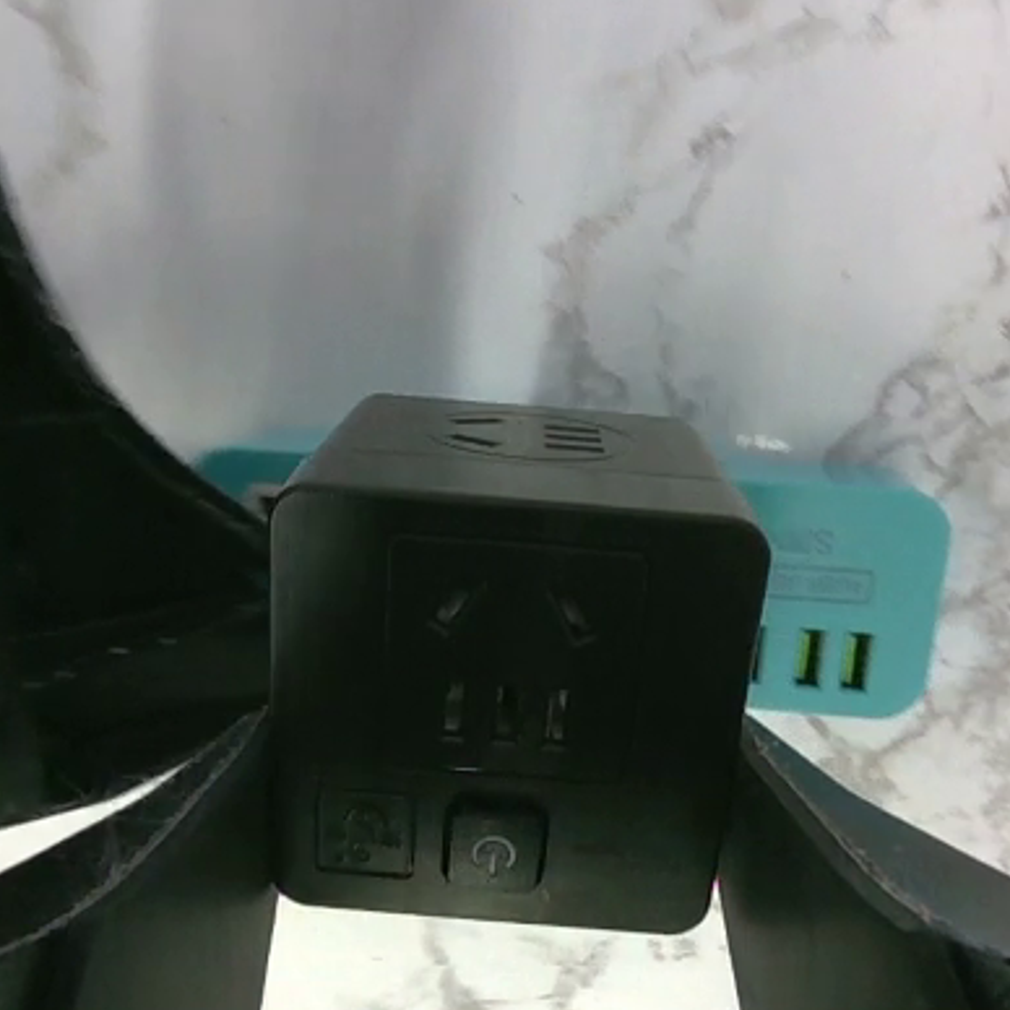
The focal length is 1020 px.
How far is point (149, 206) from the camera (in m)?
0.233
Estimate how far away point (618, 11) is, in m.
0.212
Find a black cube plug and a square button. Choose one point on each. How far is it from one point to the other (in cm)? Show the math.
Black cube plug: at (514, 592), depth ≈ 12.0 cm
Square button: at (498, 839), depth ≈ 12.8 cm
Difference in the image plane ≈ 3.1 cm
Depth difference = 12.8 - 12.0 = 0.8 cm
Total distance = √(difference in the image plane² + depth difference²) = √(3.1² + 0.8²) = 3.2 cm
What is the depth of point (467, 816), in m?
0.128
